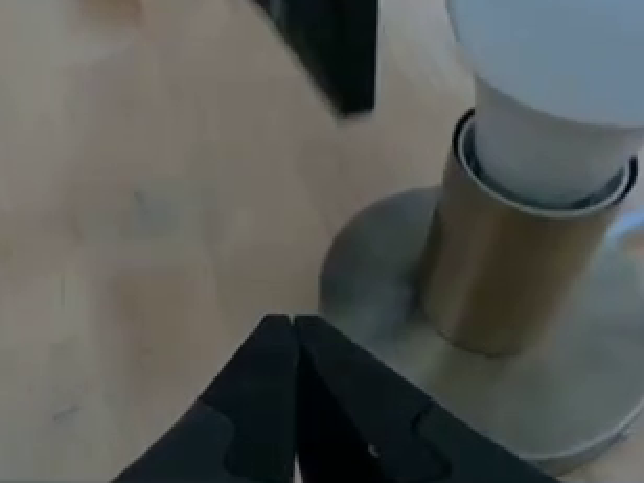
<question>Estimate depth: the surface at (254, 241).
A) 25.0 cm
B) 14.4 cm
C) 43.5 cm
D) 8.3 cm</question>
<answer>A</answer>
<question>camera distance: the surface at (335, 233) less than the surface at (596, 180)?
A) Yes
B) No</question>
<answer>B</answer>
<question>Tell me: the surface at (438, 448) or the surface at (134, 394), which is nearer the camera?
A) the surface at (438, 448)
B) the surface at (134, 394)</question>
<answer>A</answer>
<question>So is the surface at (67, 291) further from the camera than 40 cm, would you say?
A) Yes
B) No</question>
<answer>B</answer>
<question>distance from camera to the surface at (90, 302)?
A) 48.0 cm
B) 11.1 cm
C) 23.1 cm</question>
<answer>C</answer>
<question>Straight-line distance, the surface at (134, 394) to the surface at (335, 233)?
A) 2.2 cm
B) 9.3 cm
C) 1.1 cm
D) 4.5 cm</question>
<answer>B</answer>
